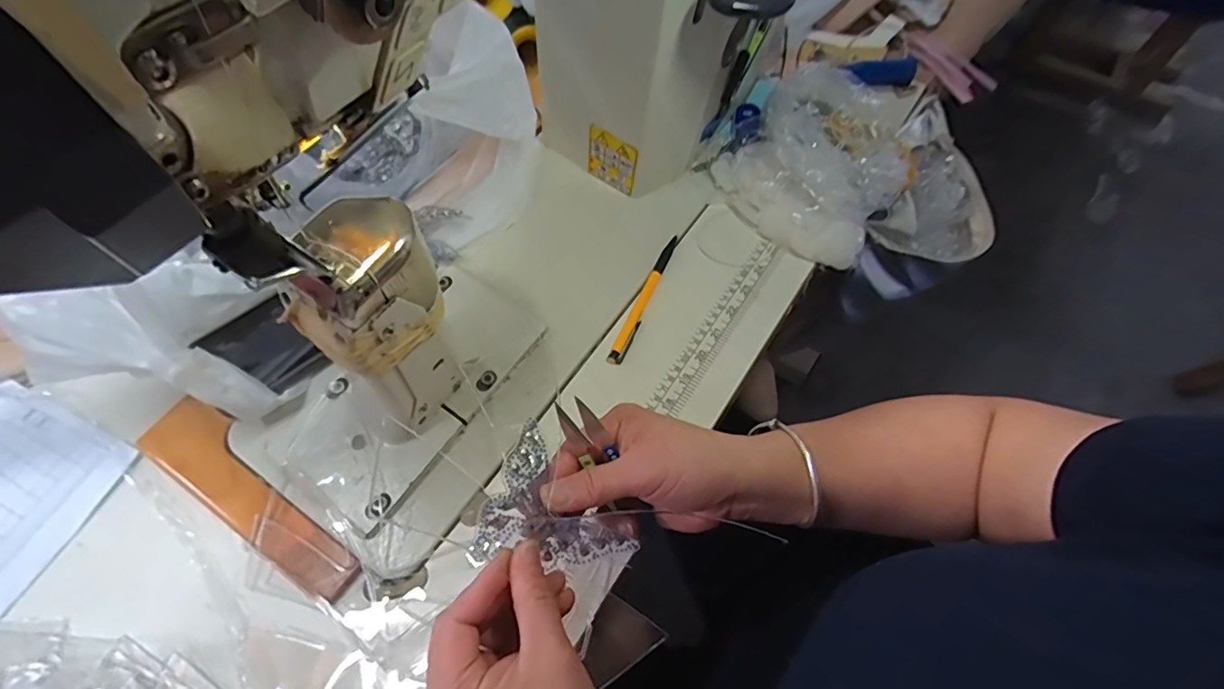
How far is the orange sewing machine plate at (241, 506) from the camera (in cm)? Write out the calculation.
Edge pixels: (161, 416), (354, 580)
Real size parallel to the image plane ≈ 17.7 cm
Size in pixels = √((354 - 161)² + (580 - 416)²) = 253 px
Focal length ≈ 540 px
Distance from the camera = focal length × real size / size in pixels = 540 × 17.7 / 253 = 37.8 cm
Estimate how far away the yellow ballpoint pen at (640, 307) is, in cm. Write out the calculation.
Edge pixels: (677, 235), (611, 364)
Real size parallel to the image plane ≈ 12.4 cm
Size in pixels = √((677 - 611)² + (364 - 235)²) = 145 px
Distance from the camera = focal length × real size / size in pixels = 540 × 12.4 / 145 = 46.2 cm
